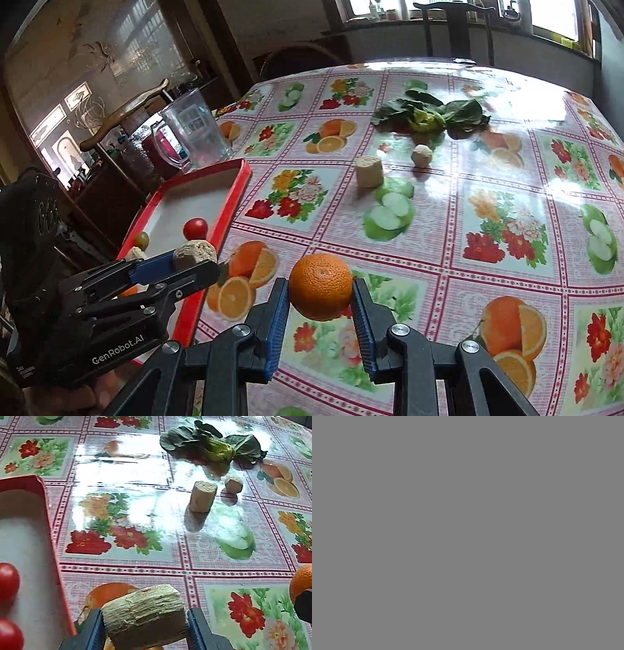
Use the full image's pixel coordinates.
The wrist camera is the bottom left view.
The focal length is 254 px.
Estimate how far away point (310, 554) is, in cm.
26.5
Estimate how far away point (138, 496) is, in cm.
28.6
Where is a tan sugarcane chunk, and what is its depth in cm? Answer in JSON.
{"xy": [144, 619], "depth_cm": 10.4}
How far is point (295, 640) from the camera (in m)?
0.188
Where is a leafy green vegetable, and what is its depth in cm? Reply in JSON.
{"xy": [213, 444], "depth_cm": 34.5}
